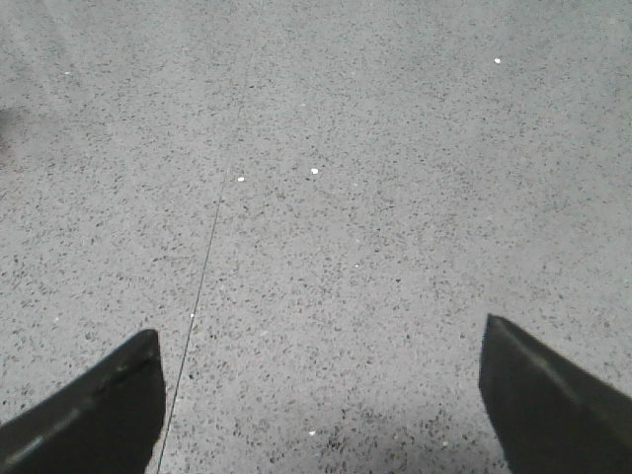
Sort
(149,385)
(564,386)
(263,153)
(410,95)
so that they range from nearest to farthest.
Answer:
(564,386)
(149,385)
(263,153)
(410,95)

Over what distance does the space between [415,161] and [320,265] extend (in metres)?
0.11

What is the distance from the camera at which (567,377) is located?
0.09 meters

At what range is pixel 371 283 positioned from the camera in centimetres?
29.7

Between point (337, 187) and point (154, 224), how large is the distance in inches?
4.99

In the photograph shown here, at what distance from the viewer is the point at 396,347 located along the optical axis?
27.3 centimetres

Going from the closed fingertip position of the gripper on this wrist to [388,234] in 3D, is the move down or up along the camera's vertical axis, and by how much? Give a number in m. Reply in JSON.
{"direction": "up", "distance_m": 0.026}

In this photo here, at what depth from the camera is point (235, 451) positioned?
0.24 m

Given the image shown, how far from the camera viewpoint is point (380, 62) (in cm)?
43.0

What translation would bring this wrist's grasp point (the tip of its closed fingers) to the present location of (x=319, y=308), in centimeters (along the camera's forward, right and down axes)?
(17.0, 0.1, 1.7)

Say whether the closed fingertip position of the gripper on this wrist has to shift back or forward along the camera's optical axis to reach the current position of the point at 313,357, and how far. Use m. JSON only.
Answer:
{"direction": "forward", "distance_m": 0.152}

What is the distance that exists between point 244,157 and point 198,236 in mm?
76

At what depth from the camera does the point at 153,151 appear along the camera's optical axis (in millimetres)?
365

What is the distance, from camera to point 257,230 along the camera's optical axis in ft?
1.05

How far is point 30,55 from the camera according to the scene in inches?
17.16

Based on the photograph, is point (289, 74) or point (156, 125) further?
point (289, 74)

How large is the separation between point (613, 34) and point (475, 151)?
22.1 centimetres

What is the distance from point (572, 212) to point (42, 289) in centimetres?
34.2

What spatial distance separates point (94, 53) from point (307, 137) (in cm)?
21.8

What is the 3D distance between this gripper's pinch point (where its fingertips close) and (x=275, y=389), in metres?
0.15

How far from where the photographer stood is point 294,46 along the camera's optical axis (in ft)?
1.46

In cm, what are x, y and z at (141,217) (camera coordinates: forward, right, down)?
(32.7, -11.5, -0.5)

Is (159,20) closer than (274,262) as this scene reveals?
No

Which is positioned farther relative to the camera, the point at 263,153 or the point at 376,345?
the point at 263,153

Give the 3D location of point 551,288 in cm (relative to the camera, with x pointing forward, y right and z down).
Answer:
(29.5, 14.4, 3.8)

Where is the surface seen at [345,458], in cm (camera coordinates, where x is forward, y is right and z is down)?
(23.8, 1.6, 11.3)

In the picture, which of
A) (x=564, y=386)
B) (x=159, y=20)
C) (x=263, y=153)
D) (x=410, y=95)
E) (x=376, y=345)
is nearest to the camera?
(x=564, y=386)
